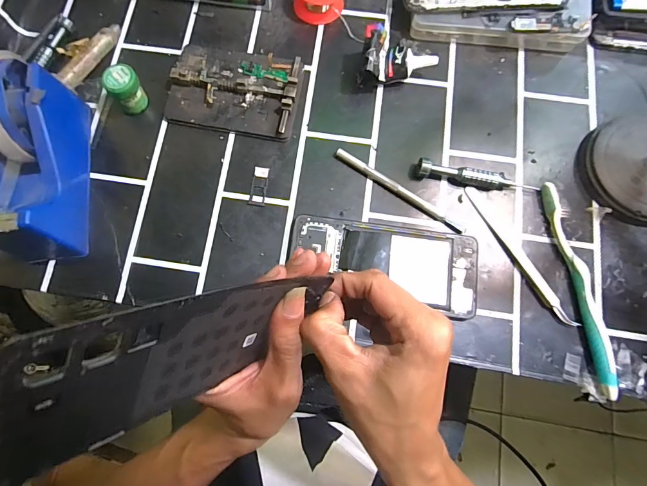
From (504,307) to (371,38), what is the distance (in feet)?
0.902

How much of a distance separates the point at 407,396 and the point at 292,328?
69mm

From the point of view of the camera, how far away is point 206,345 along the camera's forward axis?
17.7 cm

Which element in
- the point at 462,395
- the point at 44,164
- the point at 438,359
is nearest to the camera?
the point at 438,359

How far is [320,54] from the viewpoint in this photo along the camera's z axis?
1.295ft

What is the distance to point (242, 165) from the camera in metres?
0.359

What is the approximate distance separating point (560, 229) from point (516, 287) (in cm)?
6.5

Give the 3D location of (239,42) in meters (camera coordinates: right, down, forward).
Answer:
(-0.091, -0.213, 0.388)

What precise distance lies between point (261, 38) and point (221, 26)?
0.049m

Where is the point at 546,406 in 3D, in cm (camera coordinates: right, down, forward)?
(61.5, 45.7, 110.9)

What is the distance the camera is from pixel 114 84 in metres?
0.324

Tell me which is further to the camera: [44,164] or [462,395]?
[462,395]

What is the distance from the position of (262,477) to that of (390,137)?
0.331 metres

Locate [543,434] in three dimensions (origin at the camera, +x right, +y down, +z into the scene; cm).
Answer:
(60.5, 53.1, 110.3)

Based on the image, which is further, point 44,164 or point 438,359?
point 44,164

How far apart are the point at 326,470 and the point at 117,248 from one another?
0.914 ft

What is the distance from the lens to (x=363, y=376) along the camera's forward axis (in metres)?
0.203

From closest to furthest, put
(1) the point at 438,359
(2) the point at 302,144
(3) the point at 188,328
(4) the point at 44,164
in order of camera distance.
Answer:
1. (3) the point at 188,328
2. (1) the point at 438,359
3. (4) the point at 44,164
4. (2) the point at 302,144

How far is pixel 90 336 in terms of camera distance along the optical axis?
117 millimetres

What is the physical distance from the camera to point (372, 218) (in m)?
0.355

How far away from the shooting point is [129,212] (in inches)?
13.29

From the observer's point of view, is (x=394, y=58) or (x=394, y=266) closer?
(x=394, y=266)

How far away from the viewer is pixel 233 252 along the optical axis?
339 mm
